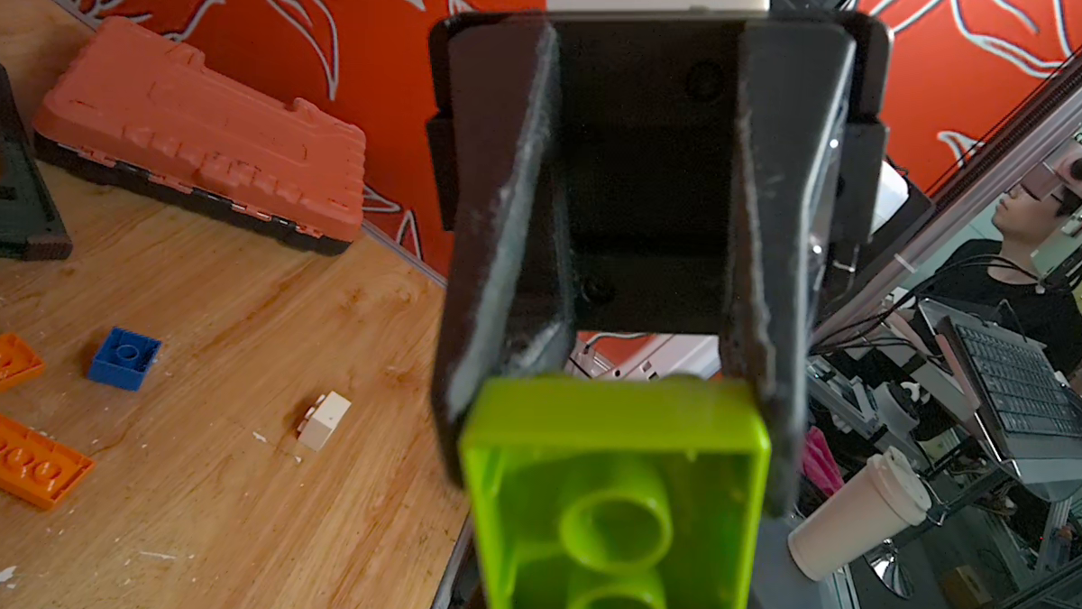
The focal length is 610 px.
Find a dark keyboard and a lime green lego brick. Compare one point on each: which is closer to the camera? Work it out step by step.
Dark keyboard: pixel (1029, 400), depth ~ 75.2 cm
Lime green lego brick: pixel (655, 554), depth ~ 7.0 cm
Comparison: 7.0 < 75.2
Closer: lime green lego brick
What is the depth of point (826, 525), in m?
0.847
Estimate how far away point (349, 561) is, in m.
0.468
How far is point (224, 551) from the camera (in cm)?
41.8
